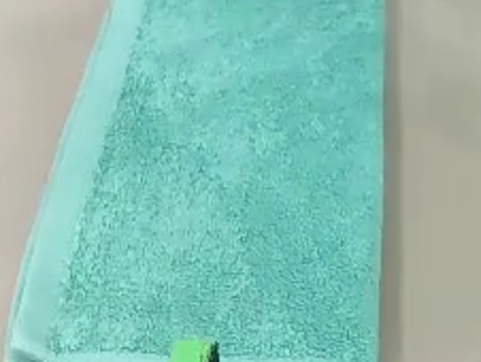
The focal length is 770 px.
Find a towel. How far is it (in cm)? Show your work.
Position in the image: (220, 130)
Edge pixels: (65, 131), (384, 156)
Apparent span = √((384 - 65)² + (156 - 131)²) = 320 px
Real span ≈ 17.4 cm
Distance from the camera = focal length × real span / apparent span = 770 × 17.4 / 320 = 41.9 cm
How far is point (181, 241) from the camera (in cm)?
36.6
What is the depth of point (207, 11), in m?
0.47
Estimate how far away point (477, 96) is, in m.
0.45
